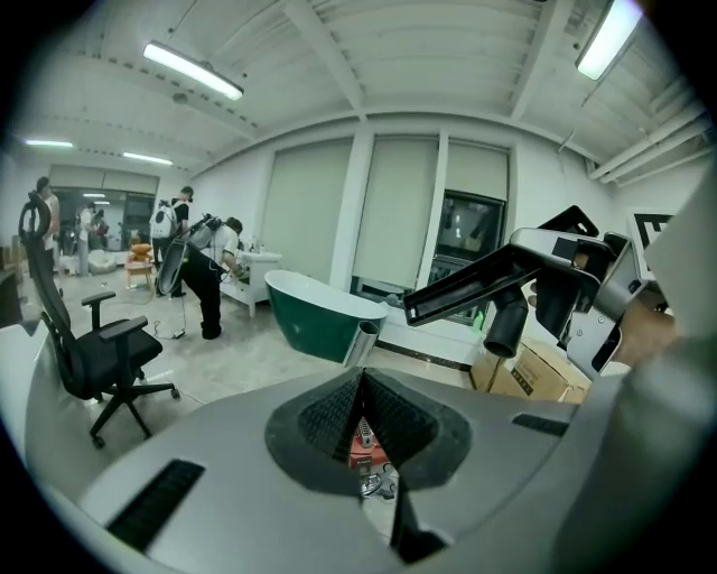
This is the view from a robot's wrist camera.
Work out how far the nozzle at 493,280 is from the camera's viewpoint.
16.9 cm
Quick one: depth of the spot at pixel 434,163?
158.5 cm
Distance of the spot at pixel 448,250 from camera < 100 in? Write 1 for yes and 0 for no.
1
